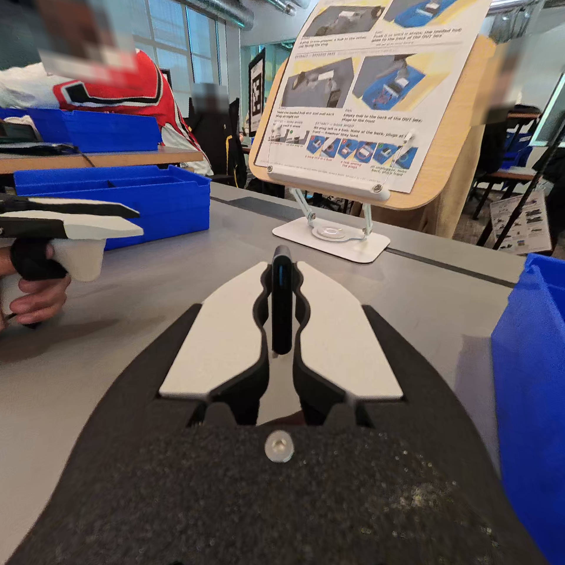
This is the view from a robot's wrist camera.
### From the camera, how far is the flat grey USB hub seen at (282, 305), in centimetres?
13

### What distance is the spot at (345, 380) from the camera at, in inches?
3

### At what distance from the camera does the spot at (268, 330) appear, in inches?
11

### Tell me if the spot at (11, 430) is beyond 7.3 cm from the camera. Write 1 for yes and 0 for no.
1

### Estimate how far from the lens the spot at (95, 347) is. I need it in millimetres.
237

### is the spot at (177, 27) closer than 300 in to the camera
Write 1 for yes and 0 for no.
1

